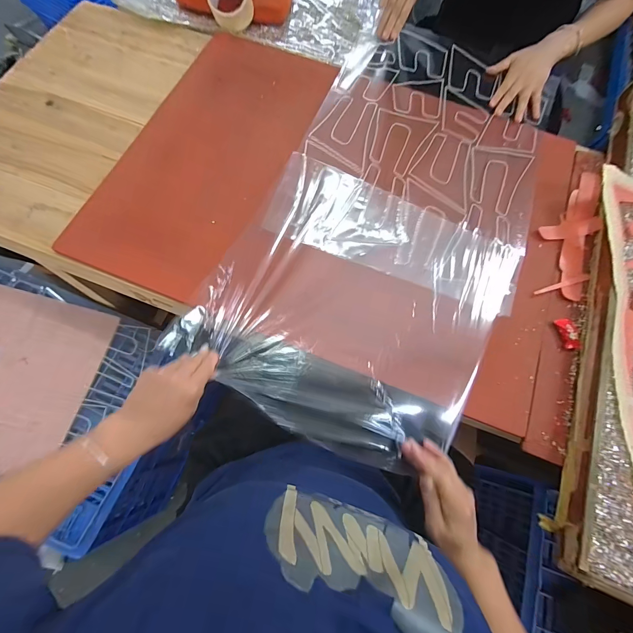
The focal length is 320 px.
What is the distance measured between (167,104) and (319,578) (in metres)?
0.778

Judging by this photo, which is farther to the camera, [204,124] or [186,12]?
[186,12]

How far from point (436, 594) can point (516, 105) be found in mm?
830

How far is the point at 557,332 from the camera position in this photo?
51.6 cm

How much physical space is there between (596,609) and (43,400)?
50.21 inches

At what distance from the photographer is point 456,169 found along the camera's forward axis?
0.605m

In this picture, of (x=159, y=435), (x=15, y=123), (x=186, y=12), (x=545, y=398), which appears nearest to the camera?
(x=159, y=435)

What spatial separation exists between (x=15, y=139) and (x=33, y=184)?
116mm

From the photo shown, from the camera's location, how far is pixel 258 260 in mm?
508

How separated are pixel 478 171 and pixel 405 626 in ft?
2.182

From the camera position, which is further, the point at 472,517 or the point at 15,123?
the point at 15,123

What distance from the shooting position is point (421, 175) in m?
0.587

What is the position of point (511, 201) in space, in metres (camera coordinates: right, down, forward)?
(0.357, -0.210, 0.593)

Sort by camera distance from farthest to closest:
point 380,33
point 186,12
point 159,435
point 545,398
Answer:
point 186,12, point 380,33, point 545,398, point 159,435

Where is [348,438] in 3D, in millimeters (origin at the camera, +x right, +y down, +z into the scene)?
(43, 165, 437)

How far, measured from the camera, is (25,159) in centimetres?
59.4

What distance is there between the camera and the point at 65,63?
67.6cm

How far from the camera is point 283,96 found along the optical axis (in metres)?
0.648

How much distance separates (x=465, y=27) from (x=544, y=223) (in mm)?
527

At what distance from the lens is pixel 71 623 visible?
17.1 cm

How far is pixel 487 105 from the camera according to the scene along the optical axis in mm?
668

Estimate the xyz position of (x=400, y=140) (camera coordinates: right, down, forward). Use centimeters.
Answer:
(15.8, -33.1, 60.6)

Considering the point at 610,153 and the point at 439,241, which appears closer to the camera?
the point at 439,241
